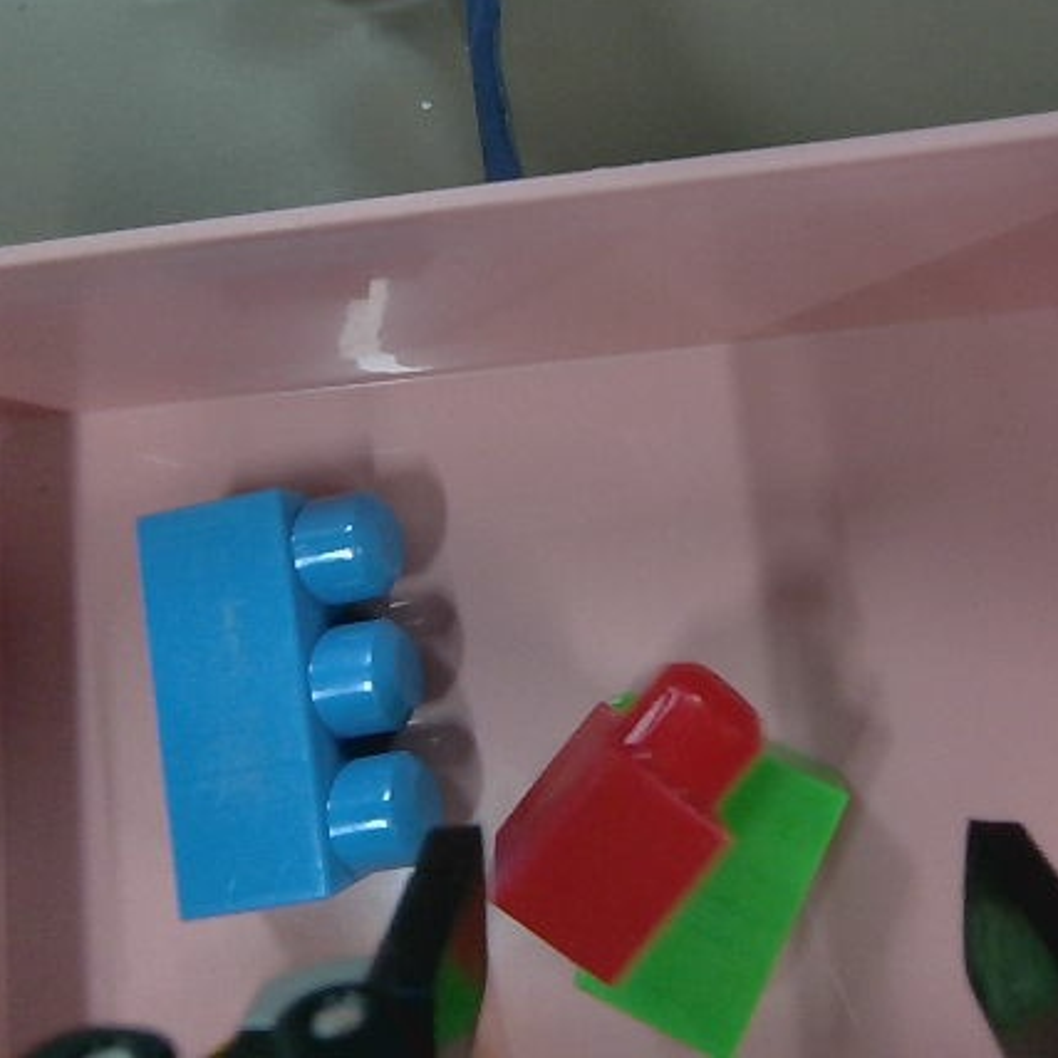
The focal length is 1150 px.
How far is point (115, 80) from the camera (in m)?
0.329
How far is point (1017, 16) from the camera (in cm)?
29.5
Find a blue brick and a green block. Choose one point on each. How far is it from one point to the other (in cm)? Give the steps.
Blue brick: pixel (253, 761), depth ≈ 26.4 cm
Green block: pixel (695, 984), depth ≈ 24.6 cm
Difference in the image plane ≈ 11.0 cm
Depth difference = 26.4 - 24.6 = 1.8 cm
Straight-line distance = √(difference in the image plane² + depth difference²) = √(11.0² + 1.8²) = 11.1 cm
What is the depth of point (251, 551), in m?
0.270
